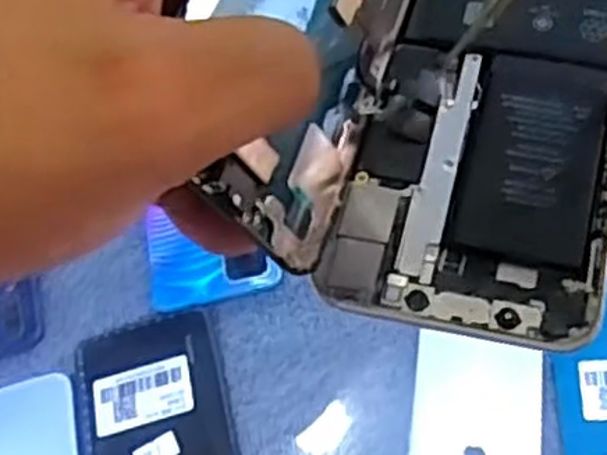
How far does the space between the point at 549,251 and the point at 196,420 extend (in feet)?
1.027

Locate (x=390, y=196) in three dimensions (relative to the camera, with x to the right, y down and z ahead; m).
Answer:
(0.022, -0.008, 0.228)

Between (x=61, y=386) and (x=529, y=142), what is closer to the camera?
(x=529, y=142)

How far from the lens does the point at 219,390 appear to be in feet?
1.645

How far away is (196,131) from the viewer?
15.2 cm

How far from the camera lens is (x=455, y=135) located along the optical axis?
23.3 centimetres

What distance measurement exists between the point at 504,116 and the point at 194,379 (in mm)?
311

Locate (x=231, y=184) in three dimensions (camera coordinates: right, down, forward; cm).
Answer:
(-1.5, -0.9, 19.3)

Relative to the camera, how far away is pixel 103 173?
0.495 ft

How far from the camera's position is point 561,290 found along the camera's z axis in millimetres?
215

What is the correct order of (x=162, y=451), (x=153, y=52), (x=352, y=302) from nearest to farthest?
(x=153, y=52) → (x=352, y=302) → (x=162, y=451)

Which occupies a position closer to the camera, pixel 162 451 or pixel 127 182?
pixel 127 182

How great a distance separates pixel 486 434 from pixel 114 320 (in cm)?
21.4

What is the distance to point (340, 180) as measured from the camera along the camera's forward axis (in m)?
0.229

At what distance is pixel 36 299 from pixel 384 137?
1.172 feet

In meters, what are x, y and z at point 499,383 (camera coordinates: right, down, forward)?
(0.107, 0.085, 0.500)

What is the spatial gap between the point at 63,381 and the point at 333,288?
334 millimetres

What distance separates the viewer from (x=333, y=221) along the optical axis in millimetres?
225

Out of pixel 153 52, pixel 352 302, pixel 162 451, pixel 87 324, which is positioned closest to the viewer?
pixel 153 52

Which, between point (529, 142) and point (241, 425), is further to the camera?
point (241, 425)

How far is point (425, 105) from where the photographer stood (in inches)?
9.35

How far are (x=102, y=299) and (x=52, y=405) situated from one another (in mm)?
61

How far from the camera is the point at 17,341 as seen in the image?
21.15 inches
